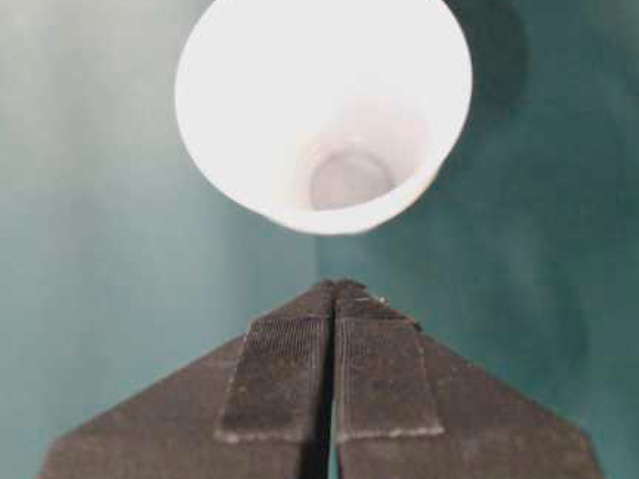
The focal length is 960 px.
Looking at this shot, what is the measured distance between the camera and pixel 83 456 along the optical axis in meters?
0.085

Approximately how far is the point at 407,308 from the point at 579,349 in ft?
0.185

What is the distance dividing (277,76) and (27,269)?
0.110 meters

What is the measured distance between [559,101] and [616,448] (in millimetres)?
120

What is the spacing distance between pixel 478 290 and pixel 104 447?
0.237 metres

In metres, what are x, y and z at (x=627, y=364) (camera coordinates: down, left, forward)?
(0.039, -0.097, 0.298)

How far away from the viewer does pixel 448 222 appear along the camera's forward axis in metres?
0.321

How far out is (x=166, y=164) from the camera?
339 mm

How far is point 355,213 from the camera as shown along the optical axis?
0.822ft

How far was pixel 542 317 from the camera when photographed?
0.306 meters

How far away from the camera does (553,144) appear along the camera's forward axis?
0.326m

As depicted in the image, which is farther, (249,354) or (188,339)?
(188,339)

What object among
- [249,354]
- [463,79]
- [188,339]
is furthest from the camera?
[188,339]

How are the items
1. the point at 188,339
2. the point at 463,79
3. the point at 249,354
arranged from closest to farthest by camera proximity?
1. the point at 249,354
2. the point at 463,79
3. the point at 188,339

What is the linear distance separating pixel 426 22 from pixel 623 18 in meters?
0.103

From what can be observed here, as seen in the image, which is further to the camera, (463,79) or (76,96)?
(76,96)

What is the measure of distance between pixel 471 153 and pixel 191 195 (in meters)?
0.097

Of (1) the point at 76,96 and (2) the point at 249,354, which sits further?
(1) the point at 76,96

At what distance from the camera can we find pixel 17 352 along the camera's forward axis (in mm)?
323

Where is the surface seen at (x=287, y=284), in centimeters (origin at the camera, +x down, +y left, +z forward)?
(1.5, 1.1, 32.0)

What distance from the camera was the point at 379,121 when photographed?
12.77 inches

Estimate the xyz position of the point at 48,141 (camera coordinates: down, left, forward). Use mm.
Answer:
(-35, 96, 348)

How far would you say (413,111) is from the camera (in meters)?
0.307
